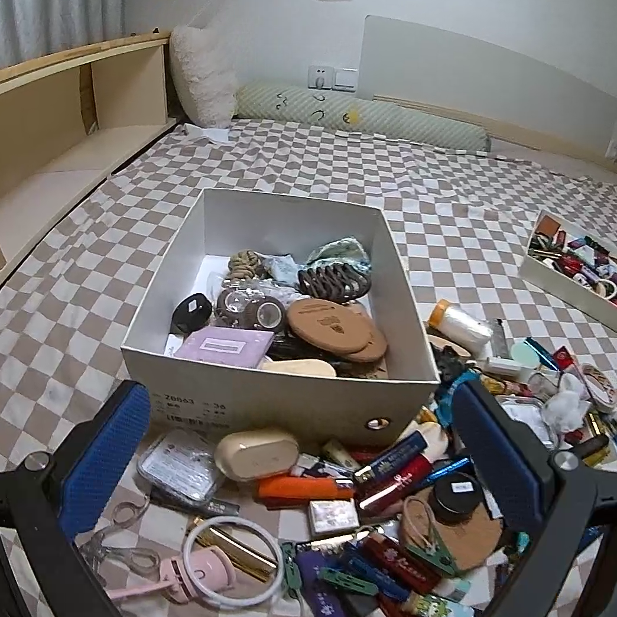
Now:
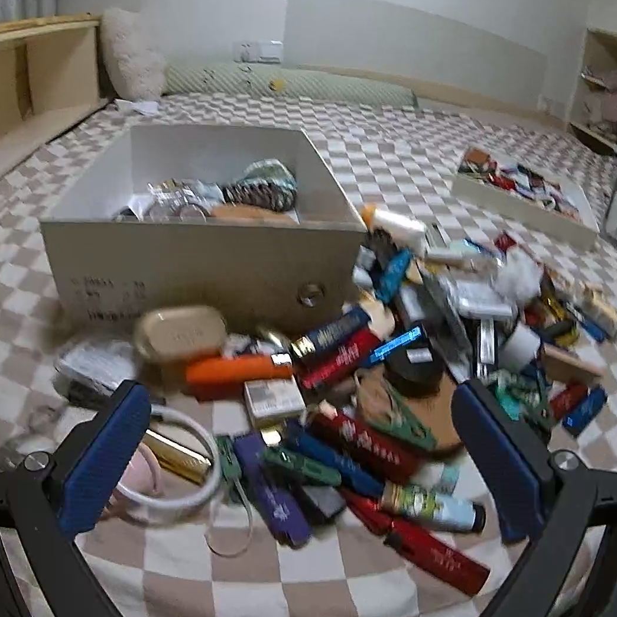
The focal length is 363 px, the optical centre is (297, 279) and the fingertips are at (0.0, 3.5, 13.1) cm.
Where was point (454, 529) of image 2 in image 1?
out of view
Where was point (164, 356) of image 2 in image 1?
[241, 478]
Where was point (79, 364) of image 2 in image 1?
[160, 470]
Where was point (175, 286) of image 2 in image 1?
[253, 407]
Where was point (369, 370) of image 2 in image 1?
[417, 496]
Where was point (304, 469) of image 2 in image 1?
[350, 585]
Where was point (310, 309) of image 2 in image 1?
[375, 431]
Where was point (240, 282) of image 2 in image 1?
[316, 413]
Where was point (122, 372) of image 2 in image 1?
[200, 479]
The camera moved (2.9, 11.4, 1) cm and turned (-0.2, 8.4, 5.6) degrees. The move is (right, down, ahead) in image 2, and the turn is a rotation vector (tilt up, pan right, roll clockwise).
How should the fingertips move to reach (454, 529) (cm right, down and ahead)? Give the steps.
In image 1: out of view, so can't triangulate
Depth by eye ≈ 18.6 cm
Right of the camera ≈ 10.7 cm
Down from the camera ≈ 17.0 cm
From the fingertips = (right, down, depth) - fingertips = (10.7, 17.0, 18.6) - (0.0, 3.5, 13.1) = (10.7, 13.5, 5.5) cm
Between the fingers? no
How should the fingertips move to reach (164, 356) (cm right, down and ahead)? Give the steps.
In image 1: (241, 478)
Lens distortion: too large to triangulate
Depth by eye ≈ 24.8 cm
Right of the camera ≈ -9.7 cm
Down from the camera ≈ 5.6 cm
From the fingertips = (right, down, depth) - fingertips = (-9.7, 5.6, 24.8) - (0.0, 3.5, 13.1) = (-9.7, 2.1, 11.7) cm
Between the fingers? no
